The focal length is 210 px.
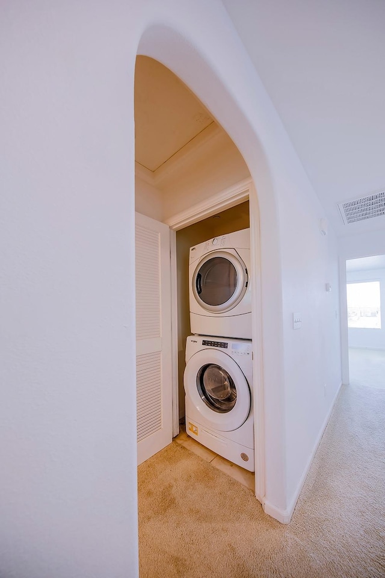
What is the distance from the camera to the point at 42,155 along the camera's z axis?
327mm

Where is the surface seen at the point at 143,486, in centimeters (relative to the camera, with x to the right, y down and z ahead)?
(-33, 134, 141)

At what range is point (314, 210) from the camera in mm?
2064

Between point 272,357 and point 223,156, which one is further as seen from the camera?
point 223,156

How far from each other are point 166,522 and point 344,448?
5.14 feet

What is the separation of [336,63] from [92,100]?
1.31 meters

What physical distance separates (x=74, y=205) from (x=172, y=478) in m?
1.85

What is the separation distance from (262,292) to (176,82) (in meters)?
1.23

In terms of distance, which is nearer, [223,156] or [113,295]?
[113,295]

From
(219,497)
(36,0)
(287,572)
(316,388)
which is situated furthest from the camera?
(316,388)

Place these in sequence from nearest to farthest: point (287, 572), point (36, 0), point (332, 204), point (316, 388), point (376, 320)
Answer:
point (36, 0) → point (287, 572) → point (316, 388) → point (332, 204) → point (376, 320)

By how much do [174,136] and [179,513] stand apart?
7.84ft

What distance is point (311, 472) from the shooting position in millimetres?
1513

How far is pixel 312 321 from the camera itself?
5.78 ft

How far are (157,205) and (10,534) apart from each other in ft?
6.85

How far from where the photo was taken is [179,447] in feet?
5.87

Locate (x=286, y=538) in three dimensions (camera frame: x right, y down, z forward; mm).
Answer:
(485, 1285, 1070)

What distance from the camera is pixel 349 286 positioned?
618cm

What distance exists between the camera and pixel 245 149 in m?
1.12

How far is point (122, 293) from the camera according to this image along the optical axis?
43 centimetres

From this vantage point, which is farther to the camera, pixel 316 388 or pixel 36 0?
pixel 316 388

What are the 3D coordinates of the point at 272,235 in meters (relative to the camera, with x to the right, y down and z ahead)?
(0.47, -0.31, 1.21)

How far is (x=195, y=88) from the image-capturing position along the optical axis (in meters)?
0.85
